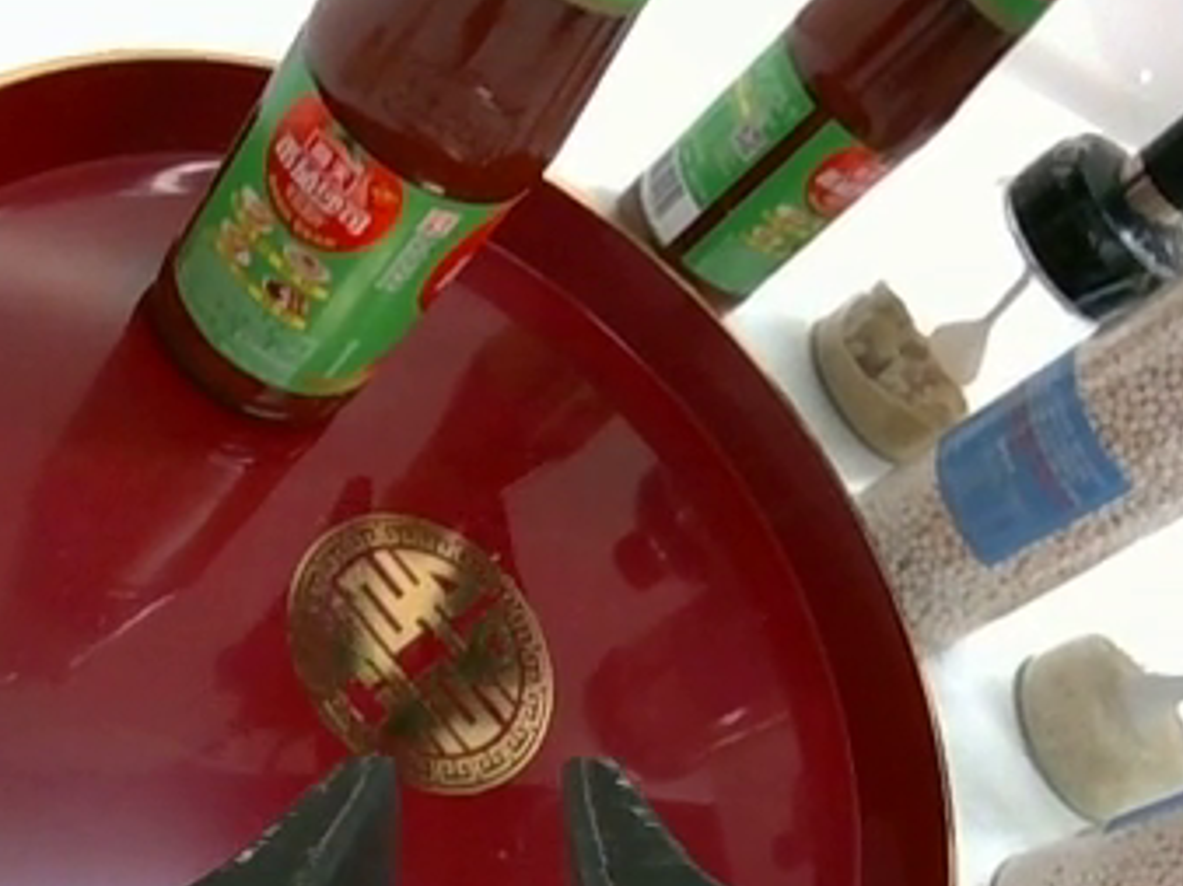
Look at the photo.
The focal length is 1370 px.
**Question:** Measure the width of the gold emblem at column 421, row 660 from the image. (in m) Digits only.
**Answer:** 0.070

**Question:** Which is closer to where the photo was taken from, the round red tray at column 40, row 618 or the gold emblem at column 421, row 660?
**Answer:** round red tray

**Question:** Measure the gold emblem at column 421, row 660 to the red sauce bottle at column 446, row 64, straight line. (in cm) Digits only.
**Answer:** 13.1

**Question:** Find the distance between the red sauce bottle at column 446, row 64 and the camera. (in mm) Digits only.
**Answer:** 237

